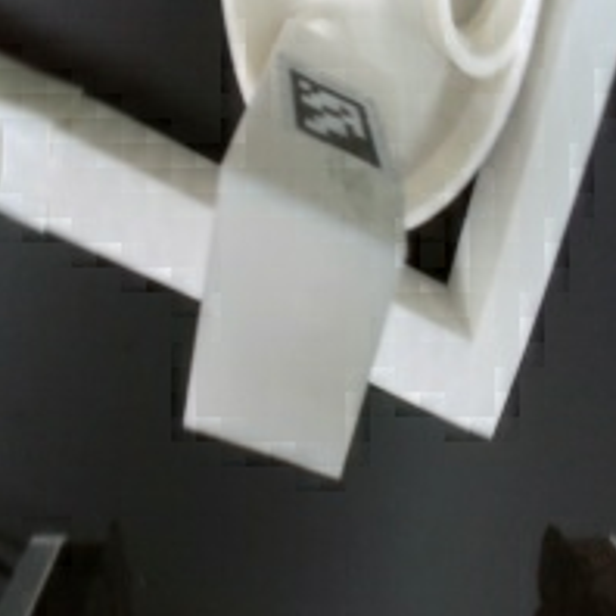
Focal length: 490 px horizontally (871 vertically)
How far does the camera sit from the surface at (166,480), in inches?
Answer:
Roughly 8.9 inches.
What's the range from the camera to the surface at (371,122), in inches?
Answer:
Approximately 4.7 inches.
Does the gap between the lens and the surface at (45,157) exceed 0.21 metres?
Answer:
no
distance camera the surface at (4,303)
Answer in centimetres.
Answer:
Maybe 19.9 centimetres.
